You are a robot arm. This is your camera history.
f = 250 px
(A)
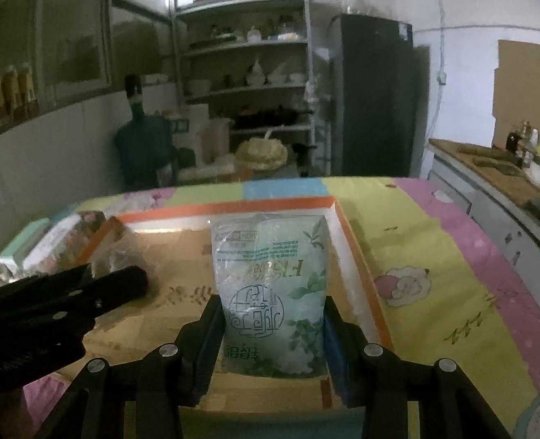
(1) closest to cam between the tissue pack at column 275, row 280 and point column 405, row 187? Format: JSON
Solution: {"answer": "tissue pack at column 275, row 280"}
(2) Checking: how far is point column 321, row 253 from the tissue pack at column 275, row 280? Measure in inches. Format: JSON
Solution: {"answer_in": 0.9}
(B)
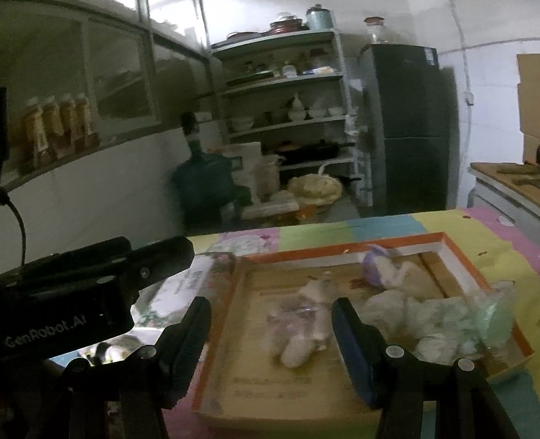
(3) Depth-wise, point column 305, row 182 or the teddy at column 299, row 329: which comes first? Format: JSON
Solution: {"answer": "teddy at column 299, row 329"}
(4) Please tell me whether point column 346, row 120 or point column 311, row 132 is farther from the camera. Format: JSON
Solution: {"answer": "point column 311, row 132"}
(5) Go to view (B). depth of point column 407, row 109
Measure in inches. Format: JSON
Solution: {"answer_in": 60.7}
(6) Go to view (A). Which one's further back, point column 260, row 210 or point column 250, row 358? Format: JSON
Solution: {"answer": "point column 260, row 210"}
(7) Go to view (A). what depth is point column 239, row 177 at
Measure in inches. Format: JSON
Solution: {"answer_in": 40.2}
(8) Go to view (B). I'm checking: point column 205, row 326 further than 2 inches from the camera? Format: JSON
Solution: {"answer": true}
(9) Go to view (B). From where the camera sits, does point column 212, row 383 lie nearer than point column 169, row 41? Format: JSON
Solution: {"answer": true}
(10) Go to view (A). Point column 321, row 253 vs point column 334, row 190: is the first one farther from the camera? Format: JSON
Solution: {"answer": false}
